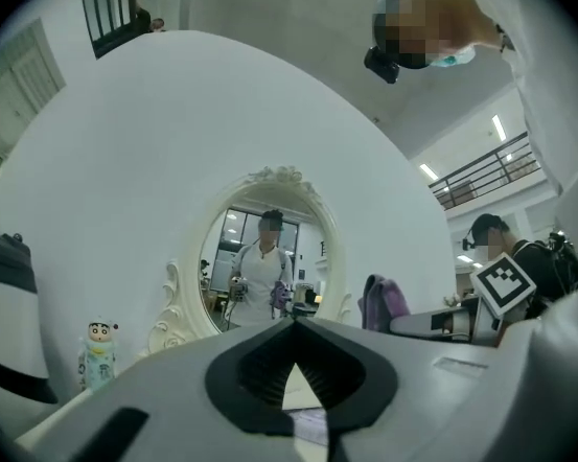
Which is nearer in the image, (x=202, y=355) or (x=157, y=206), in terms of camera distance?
(x=202, y=355)

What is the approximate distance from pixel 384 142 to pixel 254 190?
1.224 metres

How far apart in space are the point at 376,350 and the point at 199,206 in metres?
0.545

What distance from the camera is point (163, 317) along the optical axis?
339 millimetres

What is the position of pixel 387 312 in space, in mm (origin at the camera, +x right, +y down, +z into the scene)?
(148, 120, 197)

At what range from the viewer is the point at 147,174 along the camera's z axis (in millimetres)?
435

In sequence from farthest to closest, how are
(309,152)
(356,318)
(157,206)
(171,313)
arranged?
(309,152)
(356,318)
(157,206)
(171,313)

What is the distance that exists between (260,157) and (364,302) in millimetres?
602

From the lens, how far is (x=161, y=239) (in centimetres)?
40.2

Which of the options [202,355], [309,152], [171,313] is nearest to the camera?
[202,355]

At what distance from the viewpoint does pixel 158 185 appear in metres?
0.440

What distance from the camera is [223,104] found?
2.090ft

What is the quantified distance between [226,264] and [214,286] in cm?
7.9

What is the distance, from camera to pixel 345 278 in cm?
56.1

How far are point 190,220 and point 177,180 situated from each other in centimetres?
15.9

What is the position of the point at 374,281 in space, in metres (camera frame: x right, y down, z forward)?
(0.142, 0.083, 0.235)

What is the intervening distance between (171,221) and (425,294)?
134.6 cm

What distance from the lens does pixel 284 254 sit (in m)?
0.570

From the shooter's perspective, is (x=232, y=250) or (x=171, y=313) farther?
(x=232, y=250)

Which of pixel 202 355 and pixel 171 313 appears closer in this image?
pixel 202 355

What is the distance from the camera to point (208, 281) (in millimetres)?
442

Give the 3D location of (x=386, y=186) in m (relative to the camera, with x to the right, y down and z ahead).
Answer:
(0.600, -0.283, 0.882)

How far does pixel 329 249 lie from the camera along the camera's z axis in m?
0.602
